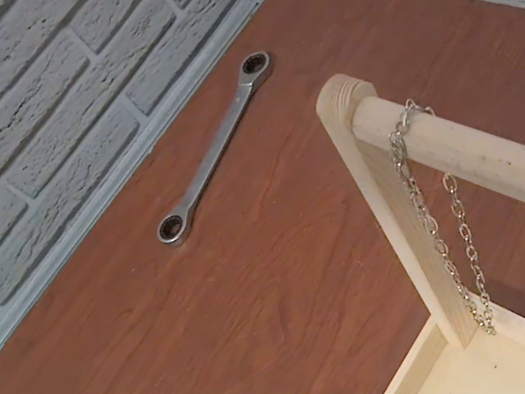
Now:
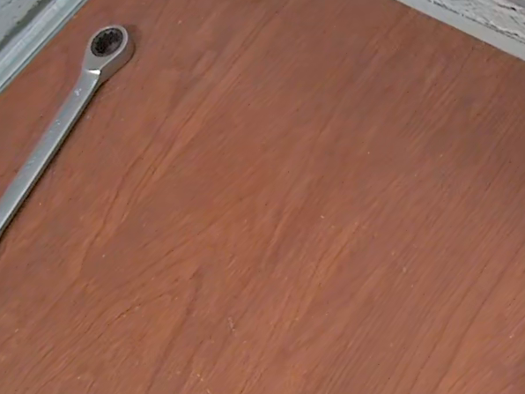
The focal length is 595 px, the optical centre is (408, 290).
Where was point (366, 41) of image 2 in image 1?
[446, 28]
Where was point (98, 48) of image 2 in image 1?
[247, 68]
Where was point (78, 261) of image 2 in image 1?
[258, 208]
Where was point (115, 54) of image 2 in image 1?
[261, 70]
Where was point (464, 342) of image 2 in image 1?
out of view
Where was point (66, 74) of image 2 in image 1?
[226, 90]
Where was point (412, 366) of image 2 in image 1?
[517, 226]
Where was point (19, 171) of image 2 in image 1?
[205, 158]
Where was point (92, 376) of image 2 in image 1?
[282, 278]
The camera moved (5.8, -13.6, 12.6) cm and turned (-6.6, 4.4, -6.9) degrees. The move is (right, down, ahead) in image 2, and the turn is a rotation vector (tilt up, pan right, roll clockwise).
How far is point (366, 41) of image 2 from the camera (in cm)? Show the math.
Same point in image 1: (446, 28)
Lens distortion: small, but non-square pixels can throw off triangulation
Depth ≈ 44.1 cm
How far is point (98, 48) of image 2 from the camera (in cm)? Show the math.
Same point in image 1: (247, 68)
Lens distortion: small, but non-square pixels can throw off triangulation
Depth ≈ 47.4 cm
